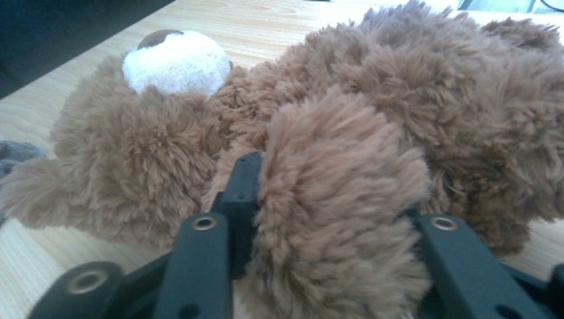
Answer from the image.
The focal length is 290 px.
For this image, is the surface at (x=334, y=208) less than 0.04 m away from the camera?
No.
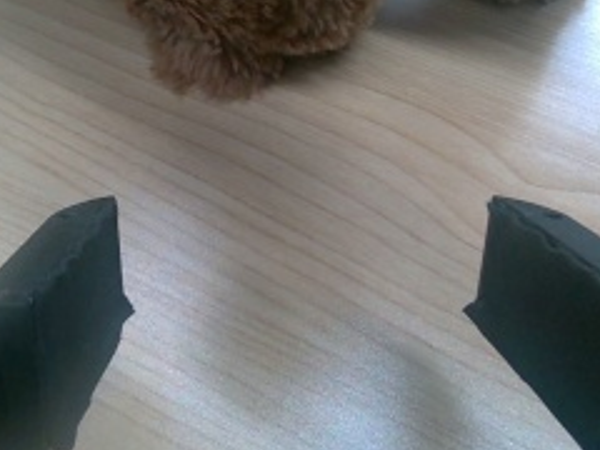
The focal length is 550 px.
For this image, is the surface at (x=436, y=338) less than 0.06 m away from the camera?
No.
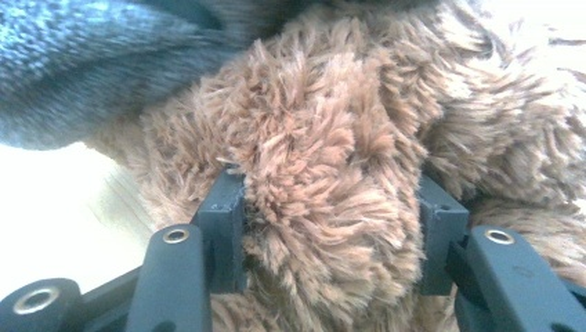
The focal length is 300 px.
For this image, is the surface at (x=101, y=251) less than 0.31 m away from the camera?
Yes.
